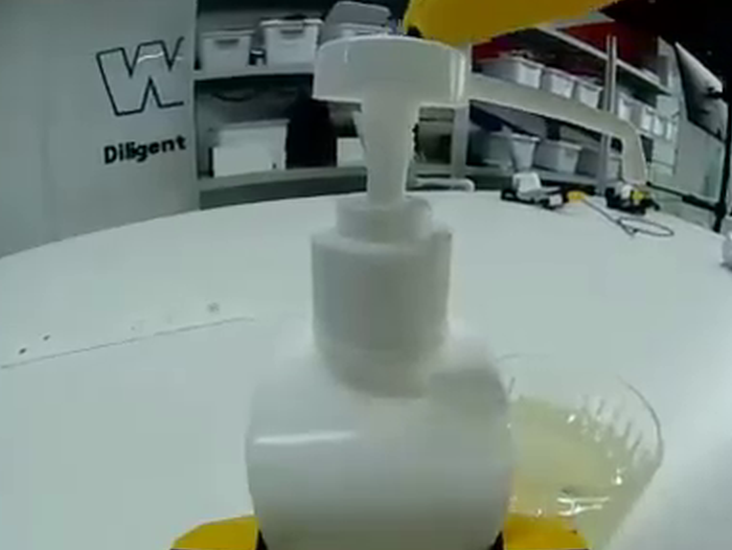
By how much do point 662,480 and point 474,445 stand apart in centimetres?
21.9

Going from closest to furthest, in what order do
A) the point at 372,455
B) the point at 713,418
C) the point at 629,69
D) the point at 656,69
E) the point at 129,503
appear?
the point at 372,455, the point at 129,503, the point at 713,418, the point at 629,69, the point at 656,69

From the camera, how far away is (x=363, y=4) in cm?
181.4

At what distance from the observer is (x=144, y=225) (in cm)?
83.3

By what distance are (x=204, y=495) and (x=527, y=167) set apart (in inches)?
109.02

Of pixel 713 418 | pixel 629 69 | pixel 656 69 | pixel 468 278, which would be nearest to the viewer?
pixel 713 418

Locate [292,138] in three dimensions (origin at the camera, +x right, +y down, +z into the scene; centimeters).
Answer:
(-43.8, -82.4, 231.4)

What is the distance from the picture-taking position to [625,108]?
8.875ft

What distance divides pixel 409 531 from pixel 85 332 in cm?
42.9

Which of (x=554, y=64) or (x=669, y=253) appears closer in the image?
(x=669, y=253)

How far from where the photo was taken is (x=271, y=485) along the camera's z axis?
7.3 centimetres

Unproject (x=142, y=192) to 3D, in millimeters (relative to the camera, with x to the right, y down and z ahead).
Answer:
(-1382, -563, 2233)

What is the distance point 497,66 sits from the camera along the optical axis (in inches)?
96.00

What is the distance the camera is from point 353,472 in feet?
0.238

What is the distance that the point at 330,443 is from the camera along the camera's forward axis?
0.075 metres

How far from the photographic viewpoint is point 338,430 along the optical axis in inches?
2.99

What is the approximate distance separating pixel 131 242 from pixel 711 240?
1.670 meters

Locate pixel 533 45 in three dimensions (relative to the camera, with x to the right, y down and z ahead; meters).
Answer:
(1.246, -1.842, 2.593)

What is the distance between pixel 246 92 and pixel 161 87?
21.34 inches

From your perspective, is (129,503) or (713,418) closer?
(129,503)

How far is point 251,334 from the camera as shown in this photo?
14.12 inches

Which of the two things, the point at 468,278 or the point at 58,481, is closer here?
the point at 58,481

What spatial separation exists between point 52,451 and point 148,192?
7.970 feet
